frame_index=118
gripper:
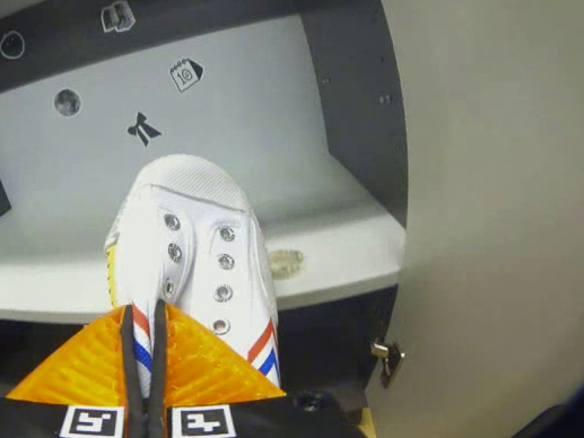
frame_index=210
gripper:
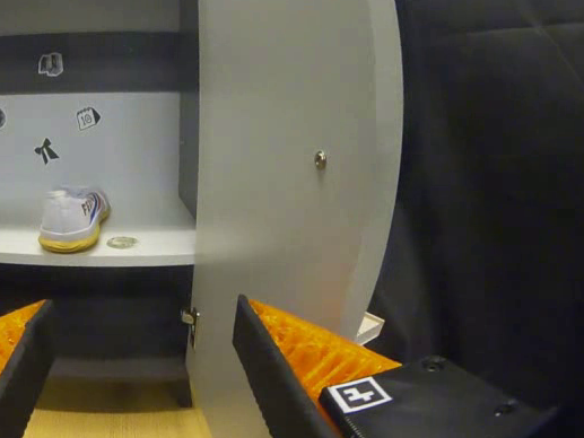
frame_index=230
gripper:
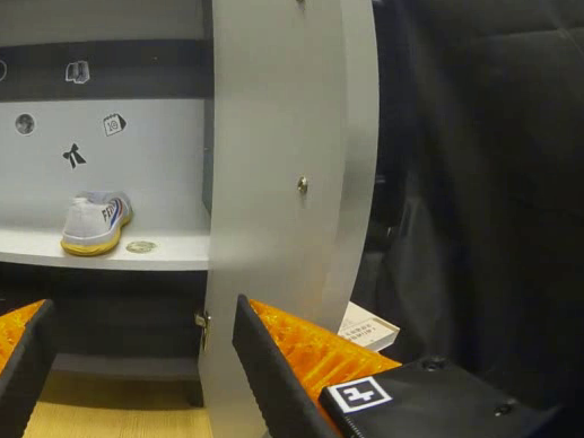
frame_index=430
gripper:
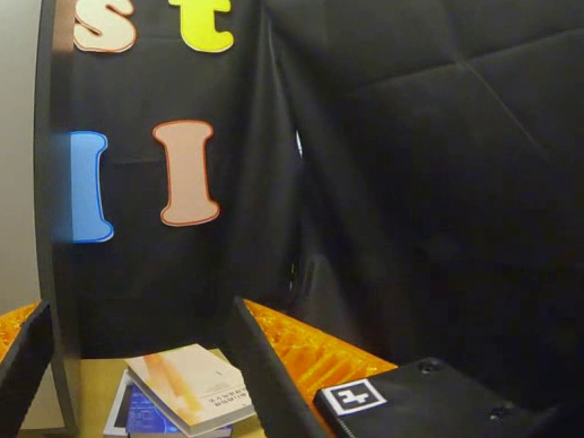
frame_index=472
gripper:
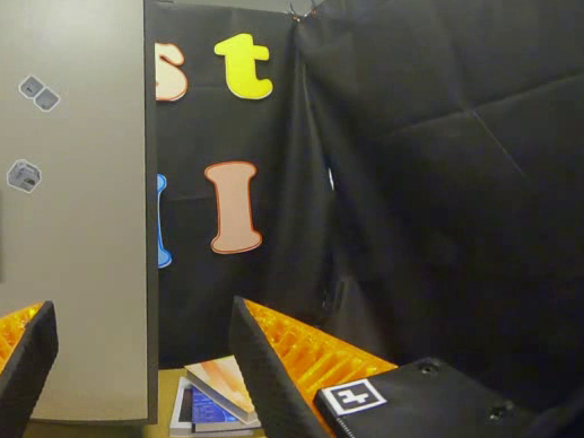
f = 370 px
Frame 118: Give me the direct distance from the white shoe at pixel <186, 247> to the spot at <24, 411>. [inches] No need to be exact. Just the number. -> 4
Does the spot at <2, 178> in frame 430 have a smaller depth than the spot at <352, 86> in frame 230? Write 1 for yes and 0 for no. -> 0
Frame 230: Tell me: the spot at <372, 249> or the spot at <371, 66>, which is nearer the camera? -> spot at <371, 66>
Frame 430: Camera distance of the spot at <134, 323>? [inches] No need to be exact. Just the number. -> 36
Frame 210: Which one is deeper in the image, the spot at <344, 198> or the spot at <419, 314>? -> spot at <419, 314>
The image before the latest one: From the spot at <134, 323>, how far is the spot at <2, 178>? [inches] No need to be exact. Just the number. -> 30
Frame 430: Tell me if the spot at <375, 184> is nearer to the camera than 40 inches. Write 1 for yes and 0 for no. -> 1
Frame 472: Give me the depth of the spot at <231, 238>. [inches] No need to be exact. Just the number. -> 44
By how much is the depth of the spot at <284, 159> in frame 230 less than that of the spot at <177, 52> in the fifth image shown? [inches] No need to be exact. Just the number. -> 33
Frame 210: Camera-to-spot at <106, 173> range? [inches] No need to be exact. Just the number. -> 22
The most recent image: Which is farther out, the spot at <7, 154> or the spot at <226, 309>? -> spot at <226, 309>
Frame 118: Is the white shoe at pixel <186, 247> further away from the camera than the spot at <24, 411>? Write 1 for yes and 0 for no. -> 1
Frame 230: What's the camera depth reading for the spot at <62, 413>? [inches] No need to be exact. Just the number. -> 16
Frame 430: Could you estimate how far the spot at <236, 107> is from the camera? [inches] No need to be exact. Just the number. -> 39
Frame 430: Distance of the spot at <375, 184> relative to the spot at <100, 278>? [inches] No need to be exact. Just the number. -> 28
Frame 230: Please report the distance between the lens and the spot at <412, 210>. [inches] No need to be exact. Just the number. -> 42
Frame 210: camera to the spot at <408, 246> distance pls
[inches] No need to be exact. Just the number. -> 40
